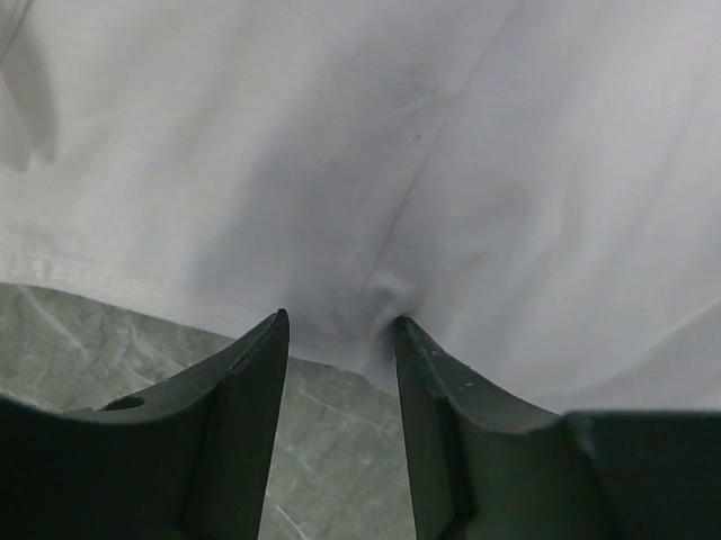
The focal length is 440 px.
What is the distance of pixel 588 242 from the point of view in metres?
0.154

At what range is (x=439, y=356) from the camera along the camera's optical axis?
0.106 metres

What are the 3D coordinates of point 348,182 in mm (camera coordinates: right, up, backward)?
(-3, 29, -144)

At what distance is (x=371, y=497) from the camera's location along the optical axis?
200 millimetres

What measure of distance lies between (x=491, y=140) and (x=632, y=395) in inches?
4.88

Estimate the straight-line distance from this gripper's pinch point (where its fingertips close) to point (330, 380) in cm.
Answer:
3.6

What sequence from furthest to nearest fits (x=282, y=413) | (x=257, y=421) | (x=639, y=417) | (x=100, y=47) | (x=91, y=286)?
(x=282, y=413)
(x=91, y=286)
(x=100, y=47)
(x=257, y=421)
(x=639, y=417)

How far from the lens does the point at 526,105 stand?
5.35 inches

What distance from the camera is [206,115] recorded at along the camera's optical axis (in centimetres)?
13.5

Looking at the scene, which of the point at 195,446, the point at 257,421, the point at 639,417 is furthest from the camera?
the point at 257,421

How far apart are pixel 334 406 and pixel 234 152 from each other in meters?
0.105

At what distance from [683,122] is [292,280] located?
0.138m

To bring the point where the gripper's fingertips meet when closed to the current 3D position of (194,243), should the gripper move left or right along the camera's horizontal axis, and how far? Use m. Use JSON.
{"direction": "left", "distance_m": 0.050}

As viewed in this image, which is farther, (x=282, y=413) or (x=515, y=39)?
(x=282, y=413)

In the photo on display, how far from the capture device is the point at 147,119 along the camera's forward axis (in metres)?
0.135

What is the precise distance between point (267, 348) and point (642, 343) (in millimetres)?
147

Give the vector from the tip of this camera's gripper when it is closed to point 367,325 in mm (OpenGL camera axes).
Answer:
(9, -2, -16)

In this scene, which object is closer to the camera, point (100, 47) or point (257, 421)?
point (257, 421)

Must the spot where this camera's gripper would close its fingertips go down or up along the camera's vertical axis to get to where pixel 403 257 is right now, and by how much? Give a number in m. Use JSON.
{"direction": "up", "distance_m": 0.023}

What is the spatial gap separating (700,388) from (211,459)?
0.199 m

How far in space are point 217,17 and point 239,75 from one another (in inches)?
0.64

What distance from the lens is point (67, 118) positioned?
0.440 ft

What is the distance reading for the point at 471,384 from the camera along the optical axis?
89 millimetres

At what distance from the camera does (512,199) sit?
0.147m

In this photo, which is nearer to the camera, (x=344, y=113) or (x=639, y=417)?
(x=639, y=417)

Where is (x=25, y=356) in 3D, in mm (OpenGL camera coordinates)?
(-127, -32, -166)

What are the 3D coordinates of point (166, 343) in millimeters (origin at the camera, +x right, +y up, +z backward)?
(-73, -27, -166)
